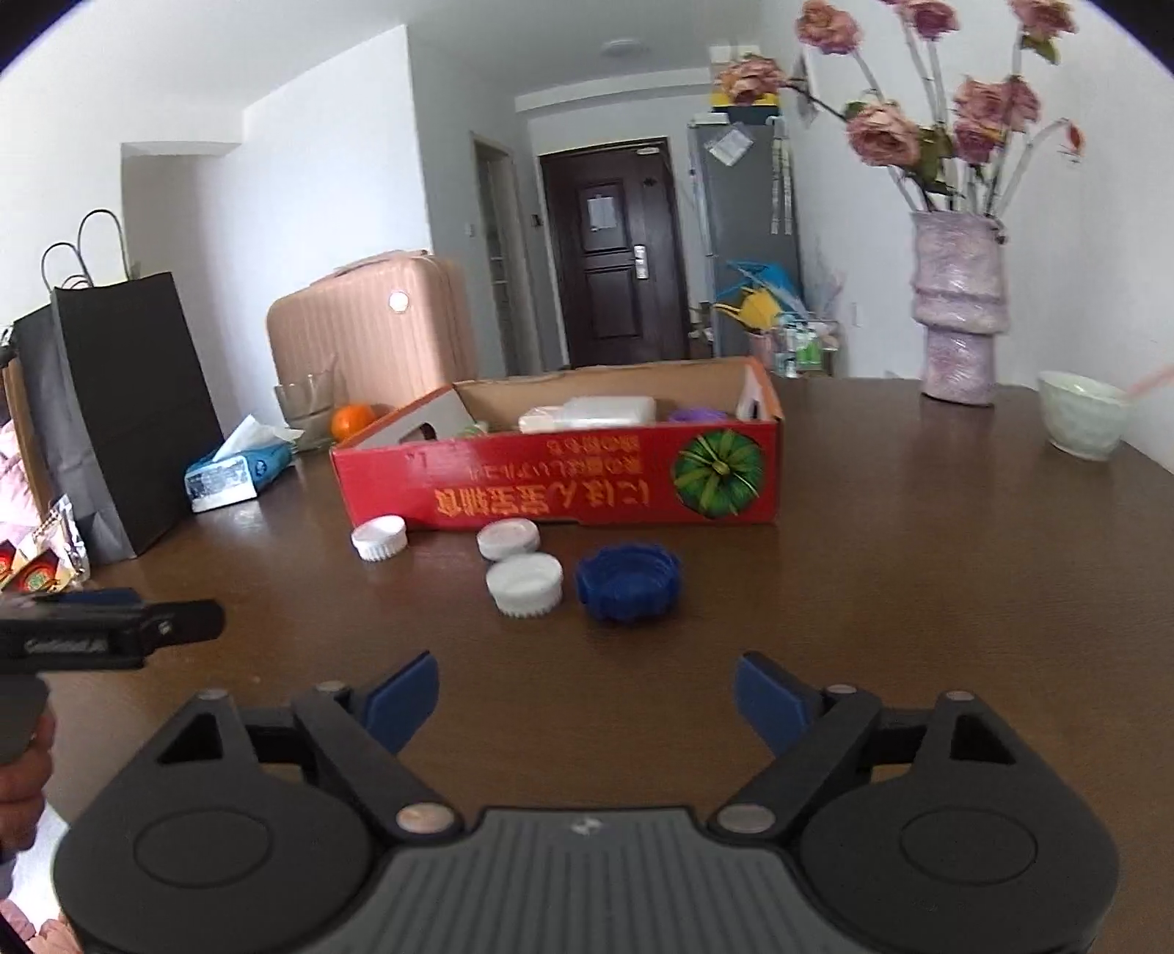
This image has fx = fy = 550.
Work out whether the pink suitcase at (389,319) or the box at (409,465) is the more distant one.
Seen from the camera, of the pink suitcase at (389,319) and the box at (409,465) the further one is the pink suitcase.
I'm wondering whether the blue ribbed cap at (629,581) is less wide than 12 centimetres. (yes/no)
Yes
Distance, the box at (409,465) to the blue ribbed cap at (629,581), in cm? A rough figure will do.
A straight line from the box at (409,465) to the blue ribbed cap at (629,581) would be 19 centimetres long.
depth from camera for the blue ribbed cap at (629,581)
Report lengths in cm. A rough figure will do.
The estimated depth of the blue ribbed cap at (629,581) from the camera is 27 centimetres.
